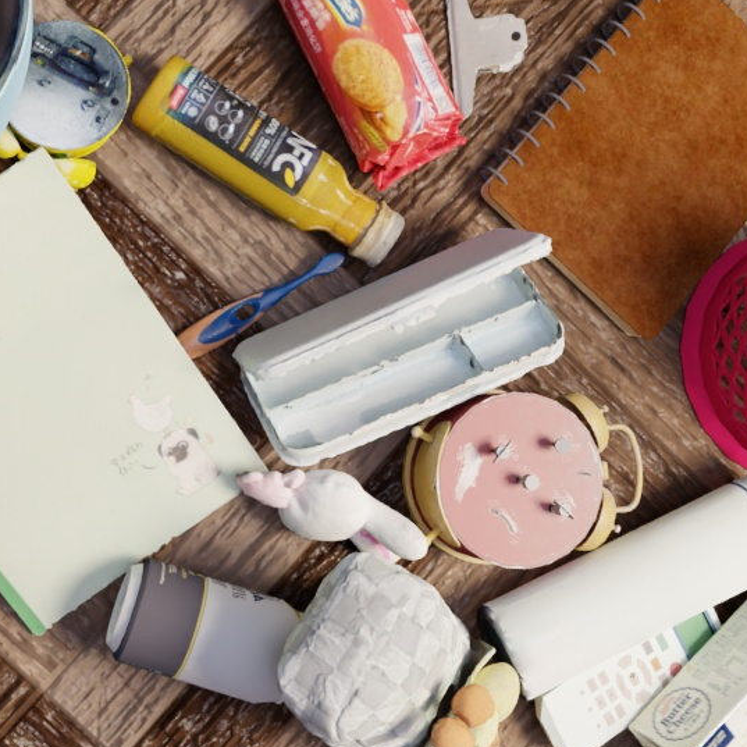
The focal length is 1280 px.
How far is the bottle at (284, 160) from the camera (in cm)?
83.1
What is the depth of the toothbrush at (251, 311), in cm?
84.2
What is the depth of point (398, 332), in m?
0.748
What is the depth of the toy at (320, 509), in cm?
80.9
